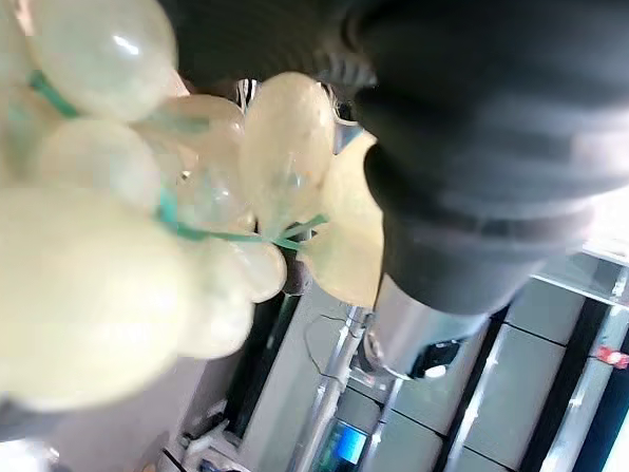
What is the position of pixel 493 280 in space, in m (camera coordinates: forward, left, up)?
(0.073, -0.040, -0.010)

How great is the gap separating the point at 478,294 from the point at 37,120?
95 millimetres

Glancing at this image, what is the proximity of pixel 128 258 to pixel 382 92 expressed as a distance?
55 millimetres

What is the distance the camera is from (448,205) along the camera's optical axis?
0.221ft

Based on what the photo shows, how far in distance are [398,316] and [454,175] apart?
0.103 ft

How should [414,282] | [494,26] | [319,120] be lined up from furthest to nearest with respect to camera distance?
[319,120] > [414,282] > [494,26]

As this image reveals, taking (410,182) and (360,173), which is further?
(360,173)

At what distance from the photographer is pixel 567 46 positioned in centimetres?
4.2

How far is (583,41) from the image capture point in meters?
0.04

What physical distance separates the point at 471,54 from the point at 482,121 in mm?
10

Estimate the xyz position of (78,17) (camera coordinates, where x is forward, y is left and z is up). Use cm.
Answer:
(5.2, 3.6, 3.3)

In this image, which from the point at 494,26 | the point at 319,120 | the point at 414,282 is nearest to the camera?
the point at 494,26

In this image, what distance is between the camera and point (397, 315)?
72 millimetres

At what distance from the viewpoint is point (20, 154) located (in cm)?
6.0

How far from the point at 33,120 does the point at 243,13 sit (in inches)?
1.75

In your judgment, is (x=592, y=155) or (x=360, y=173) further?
(x=360, y=173)

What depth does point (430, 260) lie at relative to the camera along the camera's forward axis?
6.1cm

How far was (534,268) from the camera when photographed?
74mm

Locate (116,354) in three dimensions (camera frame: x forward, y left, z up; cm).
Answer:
(5.8, 3.5, -2.1)

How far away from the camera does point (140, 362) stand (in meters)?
0.06

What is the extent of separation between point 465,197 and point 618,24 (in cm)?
3.2

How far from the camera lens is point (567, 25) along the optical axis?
4.0 cm
